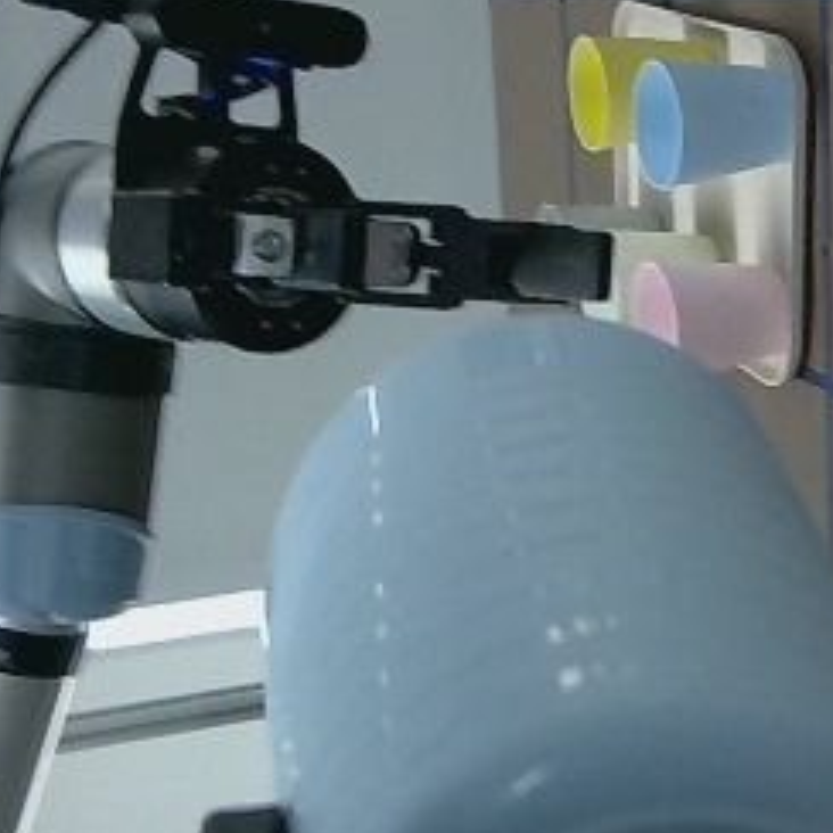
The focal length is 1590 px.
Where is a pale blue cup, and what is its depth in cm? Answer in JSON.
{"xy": [708, 121], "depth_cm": 92.0}
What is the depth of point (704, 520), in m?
0.15
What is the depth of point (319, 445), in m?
0.19
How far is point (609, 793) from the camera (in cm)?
11.9
